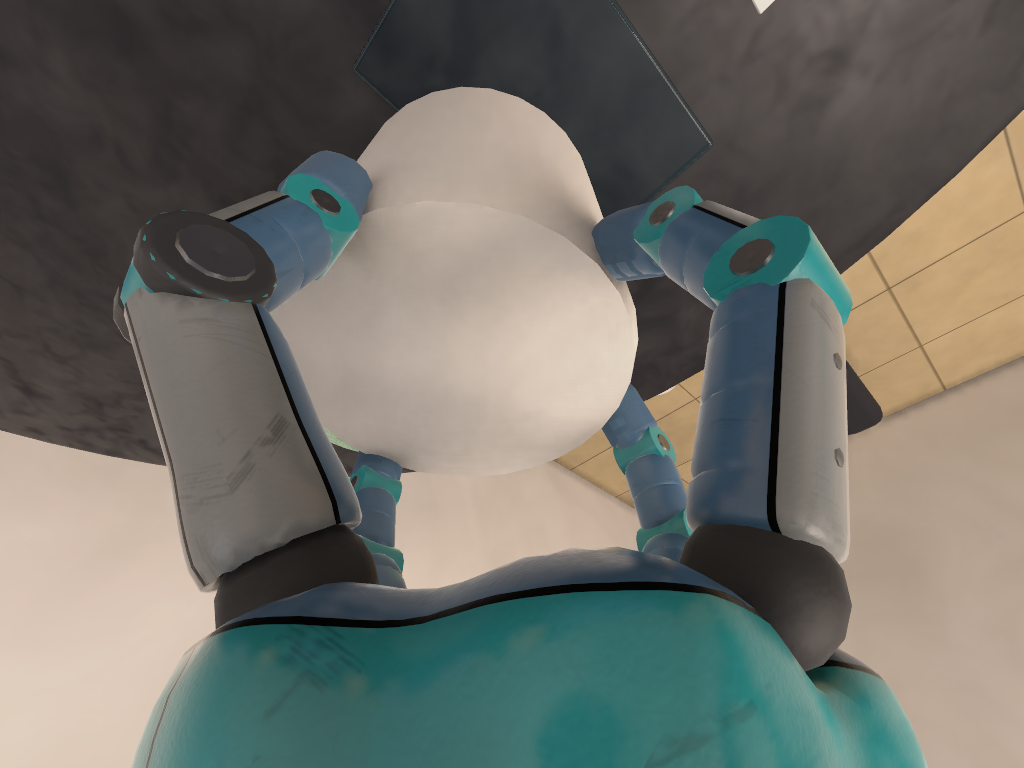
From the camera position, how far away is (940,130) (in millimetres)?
298

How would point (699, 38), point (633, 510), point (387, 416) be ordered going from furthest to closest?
point (633, 510)
point (699, 38)
point (387, 416)

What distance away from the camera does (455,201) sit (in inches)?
3.55

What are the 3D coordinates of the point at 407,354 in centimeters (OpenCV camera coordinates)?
(-2.6, -0.7, 11.2)

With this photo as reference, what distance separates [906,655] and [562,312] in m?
1.795

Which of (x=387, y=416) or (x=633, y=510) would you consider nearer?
(x=387, y=416)

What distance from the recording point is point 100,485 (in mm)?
765

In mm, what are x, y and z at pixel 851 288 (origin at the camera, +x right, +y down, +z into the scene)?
(939, -264, 1238)

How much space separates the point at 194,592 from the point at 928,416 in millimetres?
2109

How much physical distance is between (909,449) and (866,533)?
0.322 metres

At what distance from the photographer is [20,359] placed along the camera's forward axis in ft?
1.439

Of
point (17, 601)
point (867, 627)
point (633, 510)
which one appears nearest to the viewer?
point (17, 601)

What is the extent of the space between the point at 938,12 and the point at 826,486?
0.373 m

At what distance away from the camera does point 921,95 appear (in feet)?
0.933

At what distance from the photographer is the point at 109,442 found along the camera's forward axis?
529 millimetres

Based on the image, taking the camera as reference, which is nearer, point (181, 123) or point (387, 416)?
point (387, 416)

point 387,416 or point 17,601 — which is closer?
point 387,416

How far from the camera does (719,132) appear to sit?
0.981ft

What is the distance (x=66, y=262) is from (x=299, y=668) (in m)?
0.495

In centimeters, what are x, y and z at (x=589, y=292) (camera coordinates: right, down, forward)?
(1.8, -2.1, 10.3)

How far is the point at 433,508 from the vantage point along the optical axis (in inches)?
48.81

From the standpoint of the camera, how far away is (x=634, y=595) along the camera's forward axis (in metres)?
0.032

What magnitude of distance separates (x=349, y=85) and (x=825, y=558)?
340 mm
